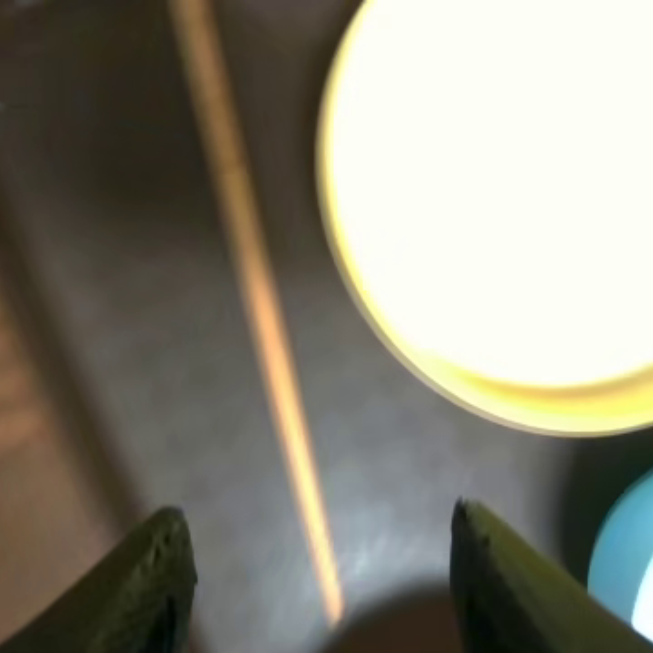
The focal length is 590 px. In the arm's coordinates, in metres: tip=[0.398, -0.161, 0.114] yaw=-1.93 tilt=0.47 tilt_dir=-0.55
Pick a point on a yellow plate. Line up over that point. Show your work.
Yellow plate: at (577, 146)
Spot straight below the gripper: (272, 421)
Offset right in the image ≈ 0.113 m
Offset up in the image ≈ 0.102 m
Image right, in the arm's axes = (cos(yaw), sin(yaw)) = (cos(-1.93), sin(-1.93)) = (-0.352, -0.936)
Image up, in the arm's axes = (-sin(yaw), cos(yaw)) = (0.936, -0.352)
Move = offset right × image right + offset up × image up = 0.113 × (-0.352, -0.936) + 0.102 × (0.936, -0.352) = (0.056, -0.142) m
New position = tip + move = (0.398, -0.161) + (0.056, -0.142) = (0.454, -0.303) m
Length of the move = √(0.056² + (-0.142)²) = 0.153 m
Lined up before moving (within 0.02 m)? 0.153 ≥ 0.02, so no
